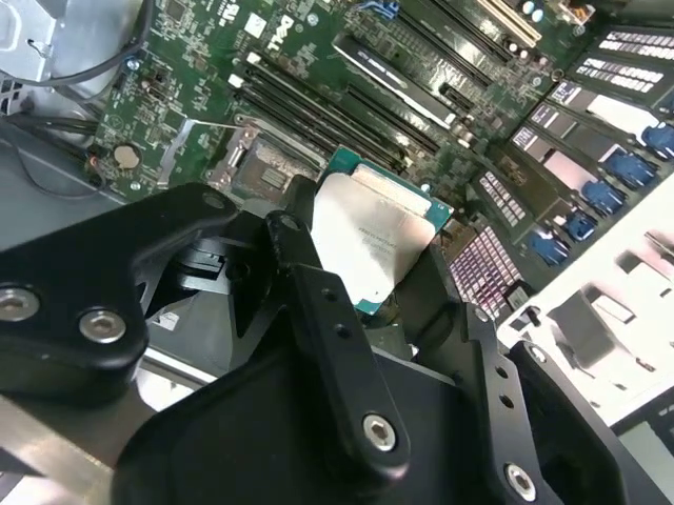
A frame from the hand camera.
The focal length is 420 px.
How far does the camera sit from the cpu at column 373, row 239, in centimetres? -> It's roughly 14.2 cm from the lens.
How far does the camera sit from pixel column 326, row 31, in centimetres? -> It's roughly 30.3 cm from the lens.
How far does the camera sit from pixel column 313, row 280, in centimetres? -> It's roughly 8.8 cm from the lens.
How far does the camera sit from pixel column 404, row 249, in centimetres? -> It's roughly 14.4 cm from the lens.
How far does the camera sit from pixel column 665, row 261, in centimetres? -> It's roughly 41.1 cm from the lens.
